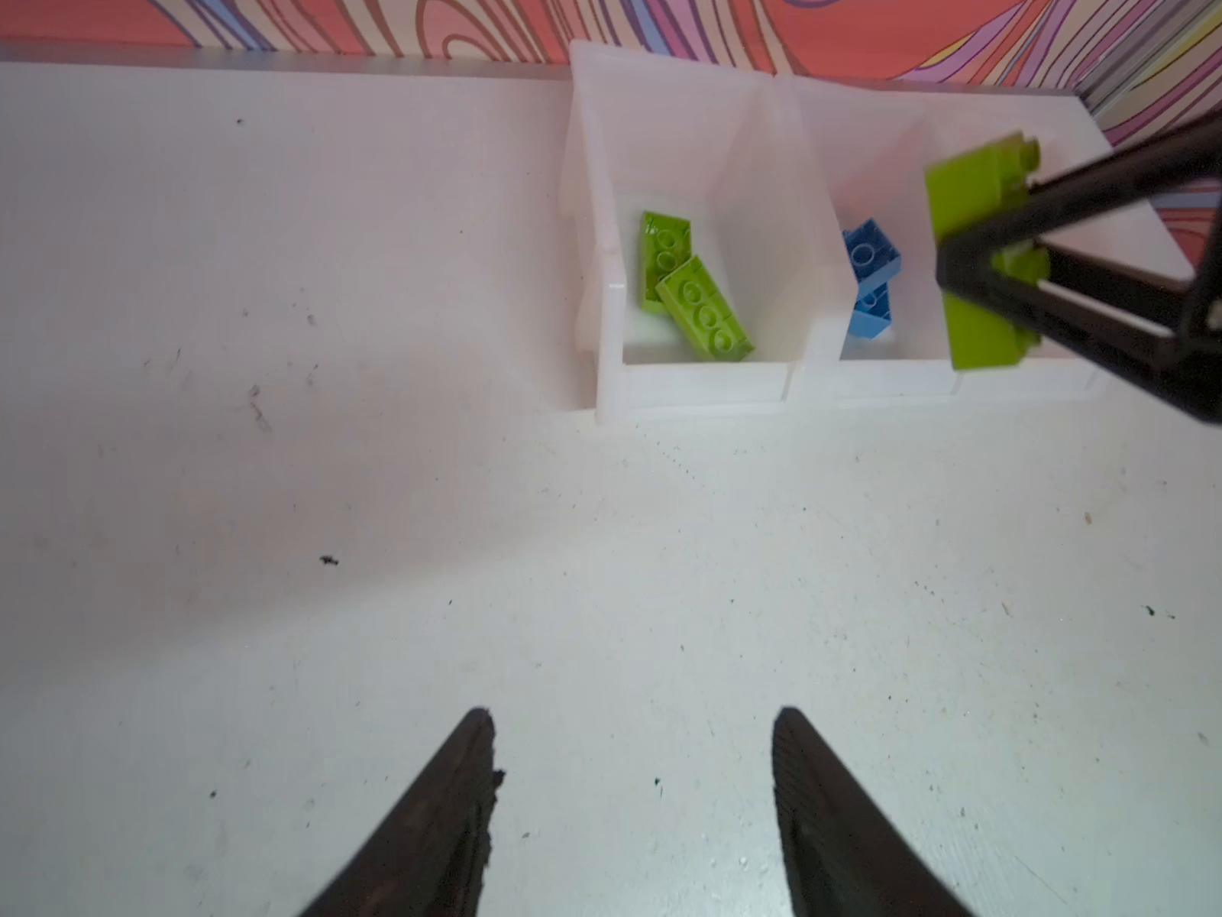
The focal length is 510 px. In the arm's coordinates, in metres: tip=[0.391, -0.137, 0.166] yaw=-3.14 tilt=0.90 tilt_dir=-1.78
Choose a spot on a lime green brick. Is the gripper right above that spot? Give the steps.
Lime green brick: at (693, 297)
Going straight down, the gripper lands at: (540, 712)
Gap right in the image ~ 0.072 m
Gap up in the image ~ 0.209 m
Image right, in the arm's axes = (cos(yaw), sin(yaw)) = (cos(-3.14), sin(-3.14)) = (-1.000, -0.002)
Image up, in the arm's axes = (-sin(yaw), cos(yaw)) = (0.002, -1.000)
Move = gap right * image right + gap up * image up = 0.072 * (-1.000, -0.002) + 0.209 * (0.002, -1.000) = (-0.072, -0.209) m
Goal = tip + move = (0.391, -0.137) + (-0.072, -0.209) = (0.319, -0.346) m
Length of the move = sqrt((-0.072)**2 + (-0.209)**2) = 0.221 m
Lined up (within 0.02 m)? 0.221 >= 0.02, so no
